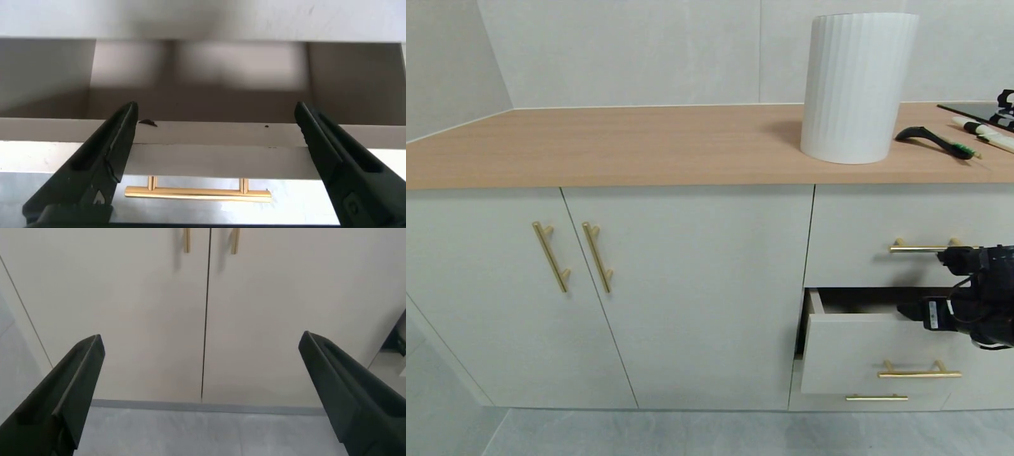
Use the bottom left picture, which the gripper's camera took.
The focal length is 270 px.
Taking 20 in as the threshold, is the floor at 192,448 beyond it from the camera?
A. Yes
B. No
A
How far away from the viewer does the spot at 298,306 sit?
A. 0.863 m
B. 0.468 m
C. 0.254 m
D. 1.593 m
B
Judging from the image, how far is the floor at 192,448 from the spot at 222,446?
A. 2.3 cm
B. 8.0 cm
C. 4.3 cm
B
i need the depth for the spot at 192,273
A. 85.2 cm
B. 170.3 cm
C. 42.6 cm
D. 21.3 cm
C
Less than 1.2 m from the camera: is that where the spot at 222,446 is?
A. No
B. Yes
B
